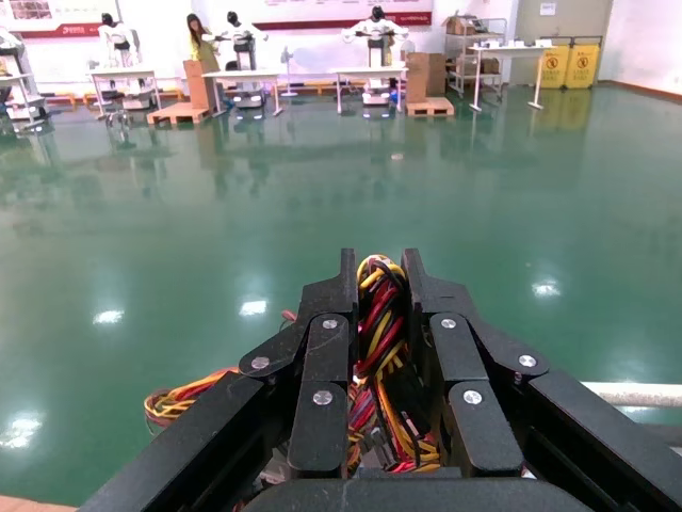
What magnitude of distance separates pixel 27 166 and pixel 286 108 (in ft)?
14.315

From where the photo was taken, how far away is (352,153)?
526.6cm

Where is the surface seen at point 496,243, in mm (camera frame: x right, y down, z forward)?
(1026, -80, 3056)

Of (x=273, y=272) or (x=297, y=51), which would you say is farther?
(x=297, y=51)

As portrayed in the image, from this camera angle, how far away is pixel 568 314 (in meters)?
2.299

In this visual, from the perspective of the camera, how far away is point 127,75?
772.3 centimetres

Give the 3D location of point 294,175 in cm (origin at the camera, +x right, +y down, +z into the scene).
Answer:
(-44.9, -78.1, 454.2)

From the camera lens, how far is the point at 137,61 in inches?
329.42

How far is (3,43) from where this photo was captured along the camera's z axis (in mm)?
7195

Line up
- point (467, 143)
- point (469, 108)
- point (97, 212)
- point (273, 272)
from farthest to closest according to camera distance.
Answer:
point (469, 108), point (467, 143), point (97, 212), point (273, 272)

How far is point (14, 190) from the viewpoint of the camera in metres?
4.226

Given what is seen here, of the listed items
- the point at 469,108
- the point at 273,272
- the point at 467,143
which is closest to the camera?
the point at 273,272

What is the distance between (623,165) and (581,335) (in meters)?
3.376

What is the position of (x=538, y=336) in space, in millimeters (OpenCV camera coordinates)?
(917, 374, 2130)

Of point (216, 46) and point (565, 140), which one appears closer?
point (565, 140)

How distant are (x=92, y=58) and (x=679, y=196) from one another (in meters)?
9.266

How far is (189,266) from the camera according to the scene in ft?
9.254

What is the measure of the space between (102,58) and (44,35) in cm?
101.2

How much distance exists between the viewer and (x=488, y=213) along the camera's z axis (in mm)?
3535

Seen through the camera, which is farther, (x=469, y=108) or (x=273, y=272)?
(x=469, y=108)

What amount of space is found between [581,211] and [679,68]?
5757 millimetres

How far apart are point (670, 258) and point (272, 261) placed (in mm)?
2476

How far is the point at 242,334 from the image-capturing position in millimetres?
2188
